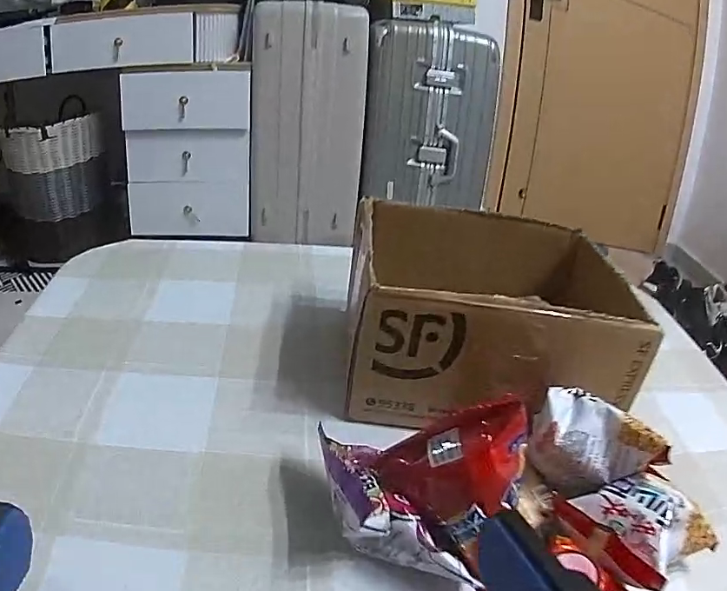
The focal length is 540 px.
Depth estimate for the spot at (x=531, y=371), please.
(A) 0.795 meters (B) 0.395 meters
(B) 0.395 meters
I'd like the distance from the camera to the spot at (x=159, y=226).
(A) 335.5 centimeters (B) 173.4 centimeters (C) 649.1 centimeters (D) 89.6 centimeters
(B) 173.4 centimeters
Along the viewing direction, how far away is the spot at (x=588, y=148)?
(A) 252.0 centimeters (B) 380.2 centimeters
(A) 252.0 centimeters
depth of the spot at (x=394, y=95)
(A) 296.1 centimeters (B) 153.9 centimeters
(B) 153.9 centimeters
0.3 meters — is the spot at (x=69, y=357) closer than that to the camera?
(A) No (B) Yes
(A) No
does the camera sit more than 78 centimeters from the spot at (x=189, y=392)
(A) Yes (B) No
(B) No
